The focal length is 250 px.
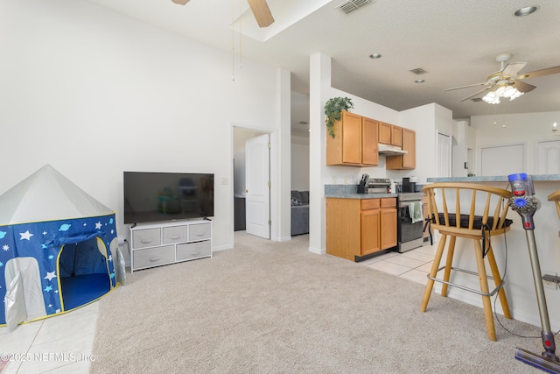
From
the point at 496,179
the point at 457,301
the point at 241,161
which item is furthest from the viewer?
the point at 241,161

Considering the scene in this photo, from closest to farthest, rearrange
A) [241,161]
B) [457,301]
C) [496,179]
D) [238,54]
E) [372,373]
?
[372,373]
[496,179]
[457,301]
[238,54]
[241,161]

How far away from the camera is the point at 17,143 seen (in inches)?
103

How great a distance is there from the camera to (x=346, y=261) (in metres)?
3.47

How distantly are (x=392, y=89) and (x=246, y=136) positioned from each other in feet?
11.5

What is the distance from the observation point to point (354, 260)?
346cm

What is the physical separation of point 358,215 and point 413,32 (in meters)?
2.49

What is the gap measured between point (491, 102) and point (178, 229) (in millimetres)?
4739

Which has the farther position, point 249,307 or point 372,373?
point 249,307

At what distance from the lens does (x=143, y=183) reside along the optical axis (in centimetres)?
313

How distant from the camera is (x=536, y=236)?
187cm

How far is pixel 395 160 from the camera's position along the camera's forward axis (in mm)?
4996

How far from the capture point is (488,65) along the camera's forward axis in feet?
13.6

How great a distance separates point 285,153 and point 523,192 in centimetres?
357

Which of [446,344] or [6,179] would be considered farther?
[6,179]

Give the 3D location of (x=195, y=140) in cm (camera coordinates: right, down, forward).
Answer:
(-125, -68, 376)

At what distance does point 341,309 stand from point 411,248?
8.39 ft

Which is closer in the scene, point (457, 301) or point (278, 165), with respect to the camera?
point (457, 301)

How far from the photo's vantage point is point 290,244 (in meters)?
4.40

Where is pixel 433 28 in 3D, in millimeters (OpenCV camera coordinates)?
(1937, -1997, 3211)

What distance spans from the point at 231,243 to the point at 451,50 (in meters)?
4.43

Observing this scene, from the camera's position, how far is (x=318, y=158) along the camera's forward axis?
3982 mm

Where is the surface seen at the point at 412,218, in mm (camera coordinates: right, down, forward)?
(2121, 504, 4074)
